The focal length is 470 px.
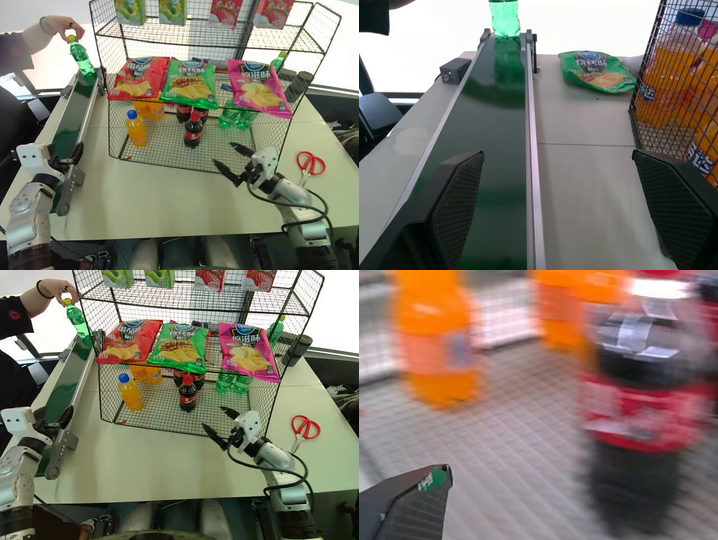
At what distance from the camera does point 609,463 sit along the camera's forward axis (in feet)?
0.764

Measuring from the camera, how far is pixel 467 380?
365 millimetres

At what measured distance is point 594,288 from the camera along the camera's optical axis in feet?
1.319

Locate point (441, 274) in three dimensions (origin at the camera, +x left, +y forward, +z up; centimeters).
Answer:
(6.5, 33.6, 8.8)

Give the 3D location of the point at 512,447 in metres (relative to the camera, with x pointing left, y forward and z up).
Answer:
(0.018, 0.346, -0.032)

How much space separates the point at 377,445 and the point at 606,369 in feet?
0.667

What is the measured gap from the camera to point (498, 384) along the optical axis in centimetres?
43.0

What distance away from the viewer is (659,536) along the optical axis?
0.263 meters

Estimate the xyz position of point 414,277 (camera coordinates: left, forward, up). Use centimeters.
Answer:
(8.3, 33.5, 8.5)

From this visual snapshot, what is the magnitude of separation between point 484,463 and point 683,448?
153mm

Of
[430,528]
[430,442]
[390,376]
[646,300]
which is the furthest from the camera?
[390,376]

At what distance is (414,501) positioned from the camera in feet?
0.269

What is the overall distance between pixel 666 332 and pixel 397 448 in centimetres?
21.9

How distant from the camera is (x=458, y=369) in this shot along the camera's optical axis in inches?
14.09

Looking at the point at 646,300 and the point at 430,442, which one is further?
the point at 430,442

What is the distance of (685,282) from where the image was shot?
0.216 metres

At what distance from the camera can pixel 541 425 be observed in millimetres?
372

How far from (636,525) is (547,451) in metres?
0.113

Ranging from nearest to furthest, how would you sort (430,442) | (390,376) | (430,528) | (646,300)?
(430,528), (646,300), (430,442), (390,376)

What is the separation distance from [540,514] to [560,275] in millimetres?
225

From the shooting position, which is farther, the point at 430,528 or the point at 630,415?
the point at 630,415

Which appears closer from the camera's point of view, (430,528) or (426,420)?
(430,528)

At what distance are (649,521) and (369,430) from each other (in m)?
0.231
